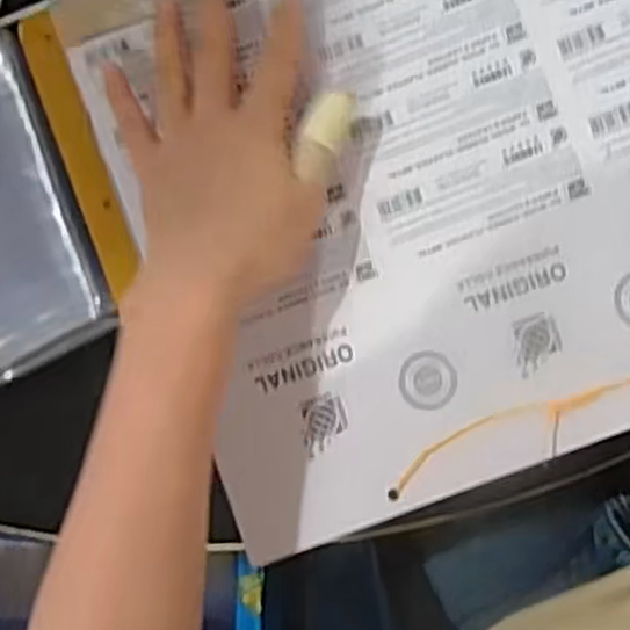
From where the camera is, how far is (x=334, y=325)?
41.1 centimetres

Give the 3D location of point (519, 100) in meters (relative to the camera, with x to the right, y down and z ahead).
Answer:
(0.098, -0.103, 0.386)

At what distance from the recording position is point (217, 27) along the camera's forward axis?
0.394m

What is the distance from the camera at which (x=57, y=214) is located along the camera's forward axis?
18.11 inches

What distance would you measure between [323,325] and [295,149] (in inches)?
3.42

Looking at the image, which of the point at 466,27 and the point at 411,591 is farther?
the point at 411,591

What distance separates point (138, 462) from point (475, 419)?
0.152 metres

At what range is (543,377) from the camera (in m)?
0.389

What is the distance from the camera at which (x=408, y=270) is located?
0.402 metres

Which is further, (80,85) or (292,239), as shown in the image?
(80,85)

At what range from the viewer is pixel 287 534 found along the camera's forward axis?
417mm

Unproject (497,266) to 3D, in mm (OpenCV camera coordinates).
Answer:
(87, -23, 393)

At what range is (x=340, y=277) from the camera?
0.410 m

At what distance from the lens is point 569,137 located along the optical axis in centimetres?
38.0

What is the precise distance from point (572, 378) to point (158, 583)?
0.196m

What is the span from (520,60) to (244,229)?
0.504 ft

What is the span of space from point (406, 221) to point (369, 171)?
1.19 inches

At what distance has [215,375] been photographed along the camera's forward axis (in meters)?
0.353

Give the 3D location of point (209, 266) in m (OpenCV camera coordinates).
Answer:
(-0.042, -0.021, 0.359)

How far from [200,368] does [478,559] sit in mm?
236

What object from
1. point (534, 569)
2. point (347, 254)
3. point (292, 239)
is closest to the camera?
point (292, 239)

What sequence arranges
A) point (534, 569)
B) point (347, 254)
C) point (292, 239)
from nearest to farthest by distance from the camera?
point (292, 239) < point (347, 254) < point (534, 569)

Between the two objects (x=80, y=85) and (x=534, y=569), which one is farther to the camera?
(x=534, y=569)
